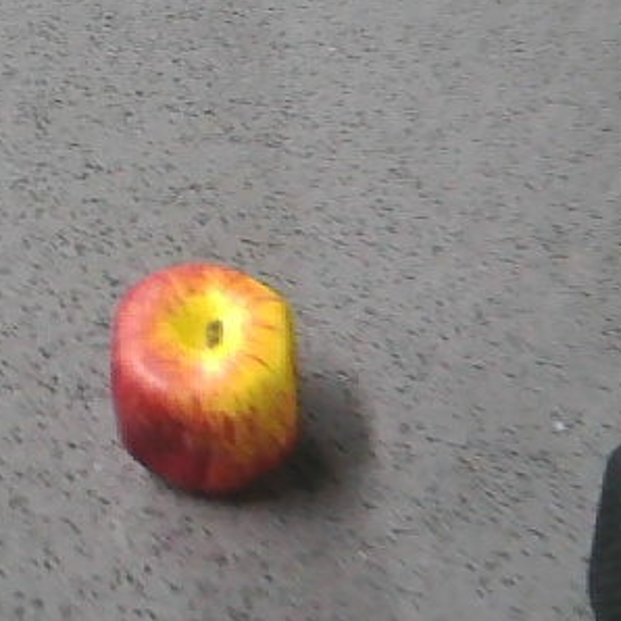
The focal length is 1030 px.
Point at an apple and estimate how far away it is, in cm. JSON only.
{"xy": [205, 399], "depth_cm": 32.2}
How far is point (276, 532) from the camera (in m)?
0.36
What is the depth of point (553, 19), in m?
0.59
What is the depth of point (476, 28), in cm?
57.7
